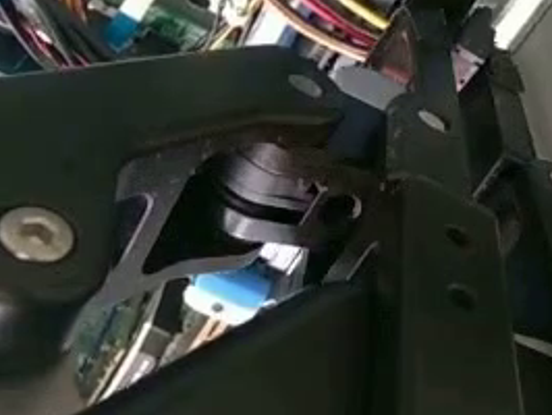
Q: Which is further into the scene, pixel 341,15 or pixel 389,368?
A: pixel 341,15
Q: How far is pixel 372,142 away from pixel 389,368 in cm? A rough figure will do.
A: 5
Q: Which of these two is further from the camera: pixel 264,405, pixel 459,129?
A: pixel 459,129
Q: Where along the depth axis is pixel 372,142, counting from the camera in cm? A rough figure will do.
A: 11
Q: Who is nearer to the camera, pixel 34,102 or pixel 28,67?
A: pixel 34,102
